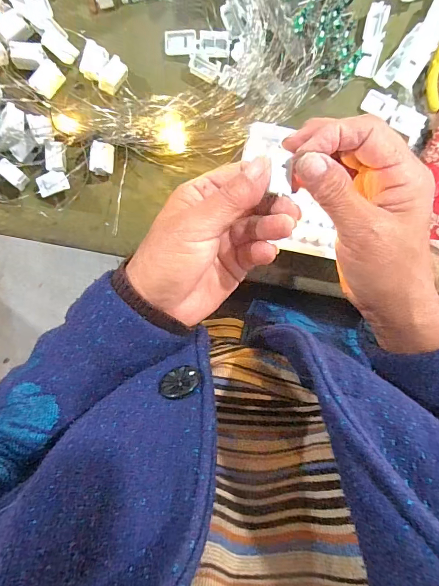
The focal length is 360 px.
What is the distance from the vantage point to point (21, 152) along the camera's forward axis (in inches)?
12.27

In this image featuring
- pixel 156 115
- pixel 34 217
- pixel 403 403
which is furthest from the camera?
pixel 34 217

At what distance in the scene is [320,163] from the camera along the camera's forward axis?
206 mm

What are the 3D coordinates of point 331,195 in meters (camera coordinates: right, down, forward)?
(0.065, -0.057, 0.209)

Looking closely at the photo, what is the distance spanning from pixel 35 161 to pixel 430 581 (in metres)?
0.37

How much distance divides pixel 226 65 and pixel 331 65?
0.293ft

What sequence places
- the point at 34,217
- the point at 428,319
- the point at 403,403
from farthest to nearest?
the point at 34,217 → the point at 428,319 → the point at 403,403

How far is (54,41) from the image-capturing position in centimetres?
30.2

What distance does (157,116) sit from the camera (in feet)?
0.98

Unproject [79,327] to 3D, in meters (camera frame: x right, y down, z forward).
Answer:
(-0.088, 0.022, 0.228)

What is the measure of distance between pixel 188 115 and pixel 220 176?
100 mm

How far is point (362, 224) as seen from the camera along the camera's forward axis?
0.660 ft

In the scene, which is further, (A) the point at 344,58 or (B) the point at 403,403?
(A) the point at 344,58

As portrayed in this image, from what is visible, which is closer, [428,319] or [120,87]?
[428,319]

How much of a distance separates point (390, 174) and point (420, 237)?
0.130 ft

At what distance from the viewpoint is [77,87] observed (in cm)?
31.5

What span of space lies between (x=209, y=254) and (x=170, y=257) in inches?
0.96

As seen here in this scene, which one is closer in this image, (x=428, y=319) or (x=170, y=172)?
(x=428, y=319)

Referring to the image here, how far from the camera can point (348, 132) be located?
20.0 centimetres

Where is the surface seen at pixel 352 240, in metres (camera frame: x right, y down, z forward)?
(0.076, -0.030, 0.207)

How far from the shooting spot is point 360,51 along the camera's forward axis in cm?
31.7

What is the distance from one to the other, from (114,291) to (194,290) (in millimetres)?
50

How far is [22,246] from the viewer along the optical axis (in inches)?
40.31
